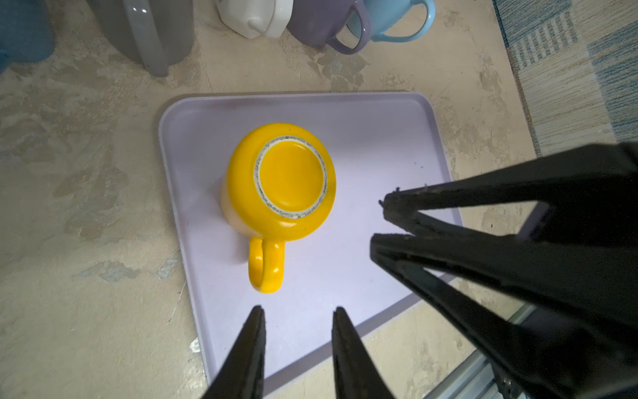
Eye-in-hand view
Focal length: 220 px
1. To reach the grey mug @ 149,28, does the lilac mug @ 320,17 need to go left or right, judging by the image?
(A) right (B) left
B
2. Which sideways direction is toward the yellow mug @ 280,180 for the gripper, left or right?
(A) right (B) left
B
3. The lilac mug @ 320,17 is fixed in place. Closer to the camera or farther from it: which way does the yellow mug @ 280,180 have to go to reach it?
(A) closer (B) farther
B
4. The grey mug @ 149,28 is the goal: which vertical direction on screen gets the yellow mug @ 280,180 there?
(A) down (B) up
B
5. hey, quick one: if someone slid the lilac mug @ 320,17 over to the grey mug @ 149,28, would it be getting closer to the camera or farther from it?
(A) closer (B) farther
A
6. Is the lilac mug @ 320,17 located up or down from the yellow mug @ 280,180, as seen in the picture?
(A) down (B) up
B
